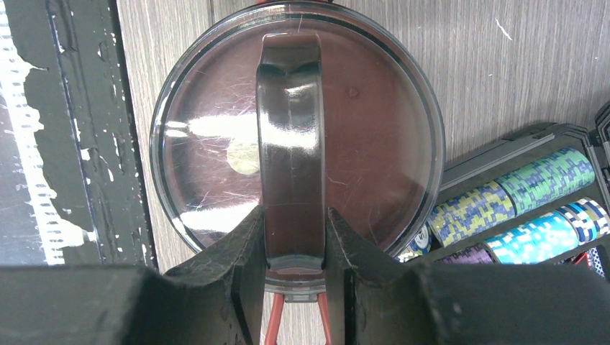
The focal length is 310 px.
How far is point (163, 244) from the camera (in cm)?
35.9
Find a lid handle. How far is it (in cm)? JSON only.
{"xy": [288, 72], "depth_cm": 11.2}
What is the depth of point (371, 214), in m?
0.158
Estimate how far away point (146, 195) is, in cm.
34.6
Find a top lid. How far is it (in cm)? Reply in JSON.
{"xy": [384, 143], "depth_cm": 15.0}
